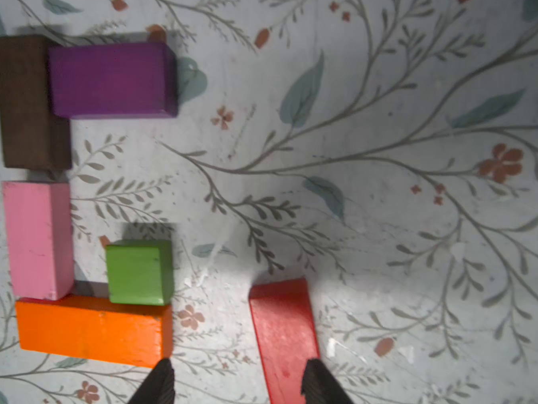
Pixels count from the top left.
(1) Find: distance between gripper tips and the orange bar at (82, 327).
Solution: around 104 millimetres
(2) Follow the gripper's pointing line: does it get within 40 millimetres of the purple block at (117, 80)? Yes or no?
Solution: no
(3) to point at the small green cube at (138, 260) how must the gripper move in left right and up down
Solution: left by 53 millimetres, up by 10 millimetres
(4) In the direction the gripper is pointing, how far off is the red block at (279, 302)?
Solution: around 35 millimetres
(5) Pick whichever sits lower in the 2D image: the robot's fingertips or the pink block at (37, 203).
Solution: the robot's fingertips
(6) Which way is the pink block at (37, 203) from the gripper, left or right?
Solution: left
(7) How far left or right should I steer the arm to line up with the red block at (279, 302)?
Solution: right by 17 millimetres
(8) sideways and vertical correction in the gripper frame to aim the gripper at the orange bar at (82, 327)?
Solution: left by 89 millimetres, down by 28 millimetres
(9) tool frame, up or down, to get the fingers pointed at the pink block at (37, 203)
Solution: up
